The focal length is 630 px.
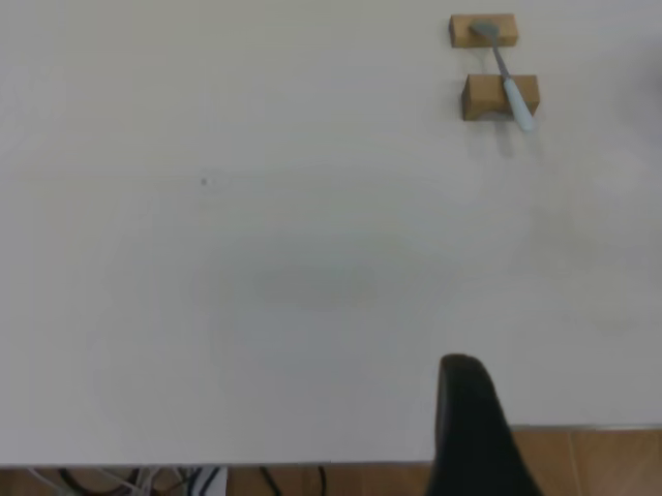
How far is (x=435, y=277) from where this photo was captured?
0.515 metres

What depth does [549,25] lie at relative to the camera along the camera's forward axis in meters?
0.633

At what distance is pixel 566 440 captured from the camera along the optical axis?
146.4 centimetres

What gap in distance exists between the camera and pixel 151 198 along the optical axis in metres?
0.540

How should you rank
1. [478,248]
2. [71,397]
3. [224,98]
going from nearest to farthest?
[71,397]
[478,248]
[224,98]

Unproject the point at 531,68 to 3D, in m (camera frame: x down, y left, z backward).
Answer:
(-0.179, -0.184, -0.609)

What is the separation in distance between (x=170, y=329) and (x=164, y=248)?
7.0 cm

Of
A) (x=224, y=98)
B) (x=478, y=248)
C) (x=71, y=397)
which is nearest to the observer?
(x=71, y=397)

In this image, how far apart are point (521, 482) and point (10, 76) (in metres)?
0.635

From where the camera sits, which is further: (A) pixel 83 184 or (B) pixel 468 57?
(B) pixel 468 57

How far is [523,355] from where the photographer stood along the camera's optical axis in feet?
1.602

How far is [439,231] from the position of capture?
533 millimetres

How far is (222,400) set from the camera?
18.49 inches

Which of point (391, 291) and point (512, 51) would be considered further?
point (512, 51)

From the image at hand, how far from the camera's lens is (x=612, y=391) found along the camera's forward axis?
47.9 centimetres

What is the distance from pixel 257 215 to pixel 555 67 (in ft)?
1.054

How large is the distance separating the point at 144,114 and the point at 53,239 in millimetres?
140

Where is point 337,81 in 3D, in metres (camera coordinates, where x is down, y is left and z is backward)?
(-0.165, 0.000, -0.598)

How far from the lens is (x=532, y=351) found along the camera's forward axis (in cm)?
49.0

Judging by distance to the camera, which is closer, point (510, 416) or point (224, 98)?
point (510, 416)

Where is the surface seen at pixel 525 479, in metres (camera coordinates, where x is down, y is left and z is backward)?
(0.030, -0.025, -0.084)

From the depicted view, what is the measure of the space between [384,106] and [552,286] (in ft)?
0.726

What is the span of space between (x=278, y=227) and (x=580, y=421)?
0.277 metres
